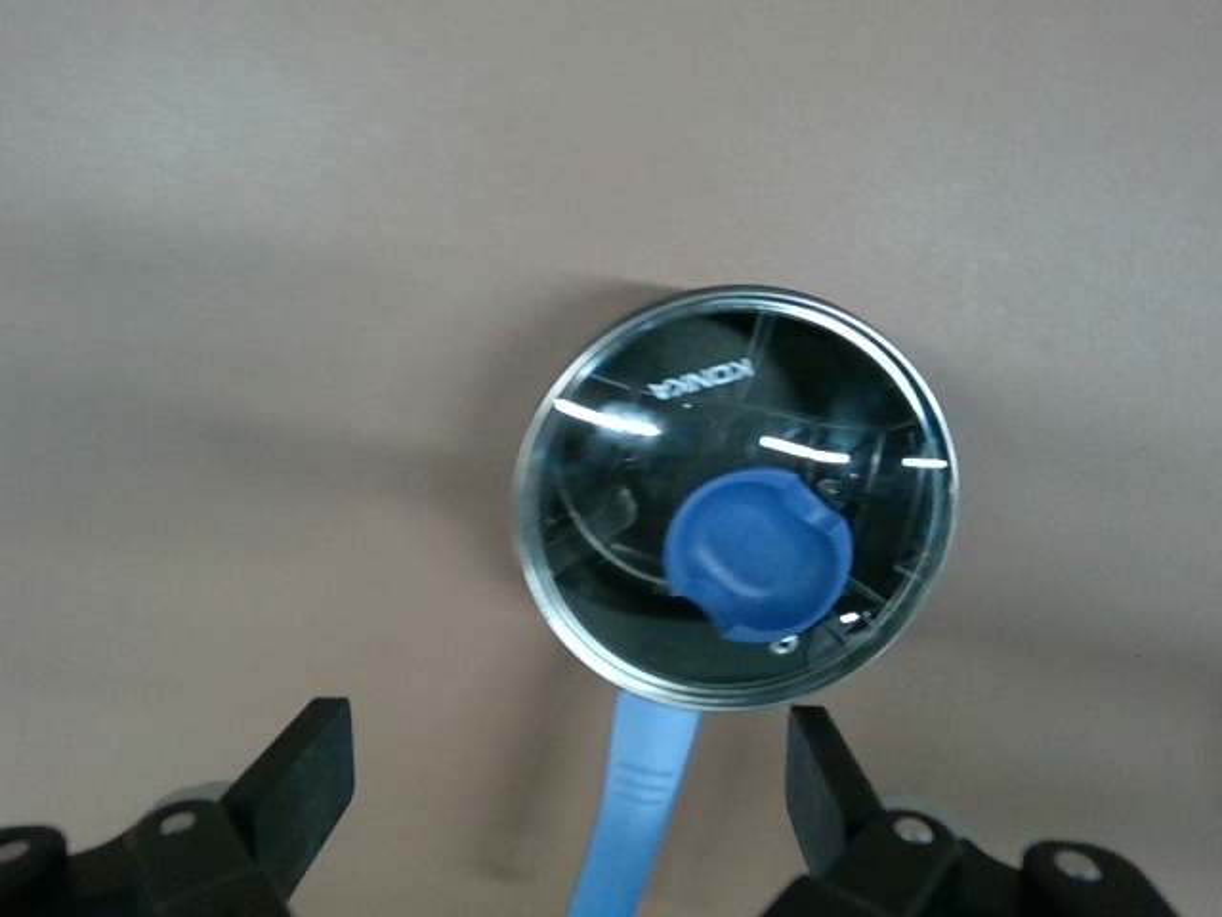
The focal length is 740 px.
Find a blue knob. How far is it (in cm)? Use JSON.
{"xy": [757, 553], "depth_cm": 24.3}
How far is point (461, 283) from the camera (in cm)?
34.7
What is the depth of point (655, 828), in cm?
31.9
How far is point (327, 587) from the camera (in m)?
0.39
